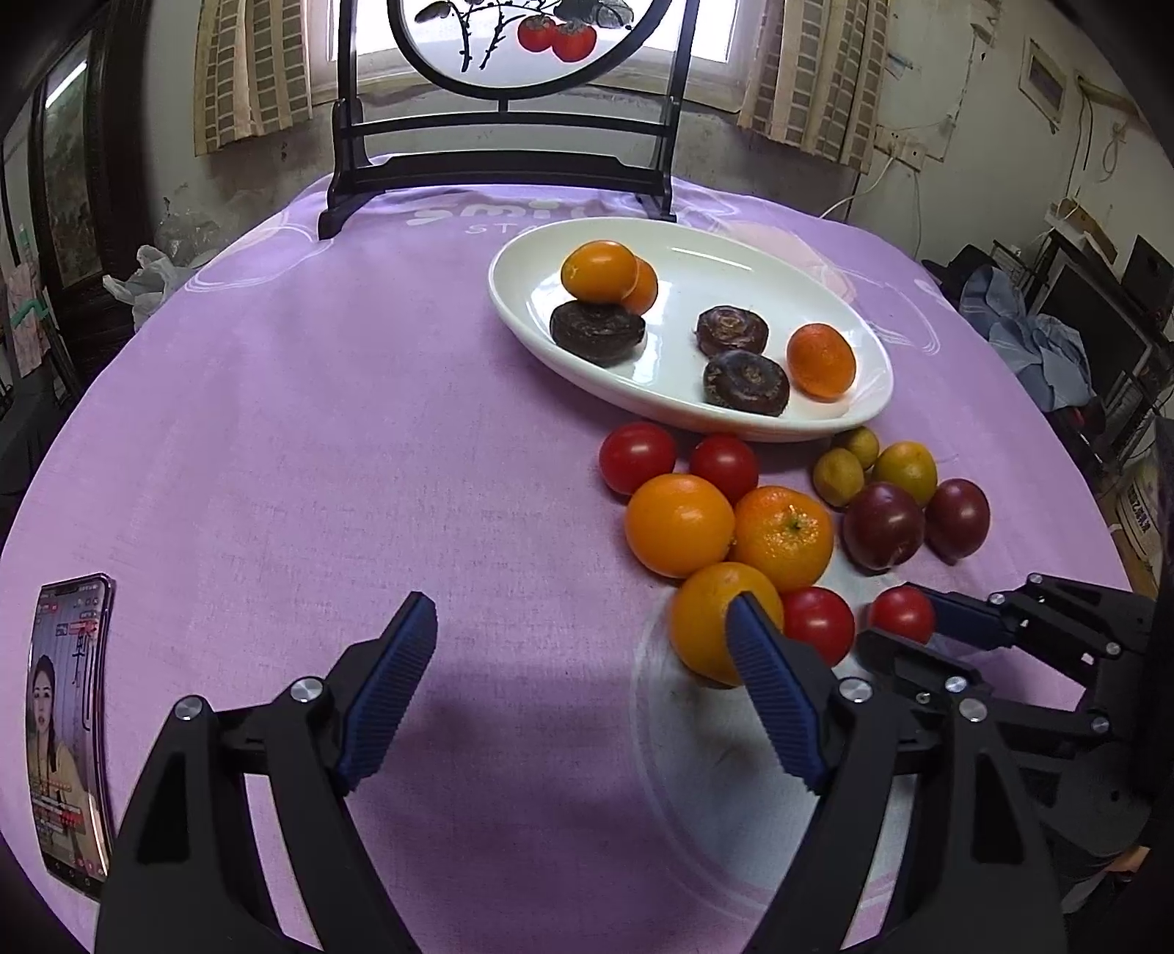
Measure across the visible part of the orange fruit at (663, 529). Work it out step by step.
Actual span ≈ 3.7 cm
Edge pixels: (629, 546), (727, 500)
Apparent span = √((727 - 629)² + (546 - 500)²) = 108 px
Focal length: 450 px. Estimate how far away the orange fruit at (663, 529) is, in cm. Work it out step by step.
Depth = focal length · actual span / apparent span = 450 · 3.7 / 108 = 15.4 cm
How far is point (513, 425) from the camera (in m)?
0.201
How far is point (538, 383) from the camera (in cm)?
22.1
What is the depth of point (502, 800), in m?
0.108
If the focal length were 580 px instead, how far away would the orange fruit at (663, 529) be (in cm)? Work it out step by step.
Depth = focal length · actual span / apparent span = 580 · 3.7 / 108 = 19.9 cm
